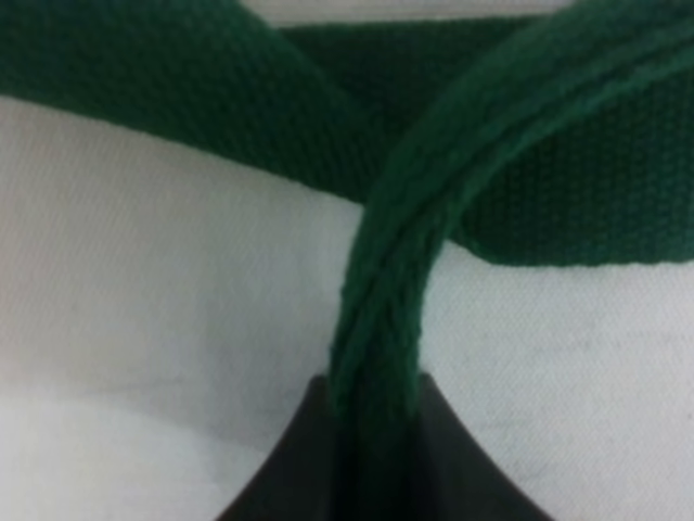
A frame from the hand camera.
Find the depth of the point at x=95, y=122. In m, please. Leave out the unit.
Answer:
0.113
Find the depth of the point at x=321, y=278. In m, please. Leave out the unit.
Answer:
0.122
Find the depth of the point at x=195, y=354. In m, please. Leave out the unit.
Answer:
0.127
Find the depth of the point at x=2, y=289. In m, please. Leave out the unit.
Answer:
0.121
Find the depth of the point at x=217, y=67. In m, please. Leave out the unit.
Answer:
0.101
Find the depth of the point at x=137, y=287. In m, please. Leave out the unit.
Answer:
0.123
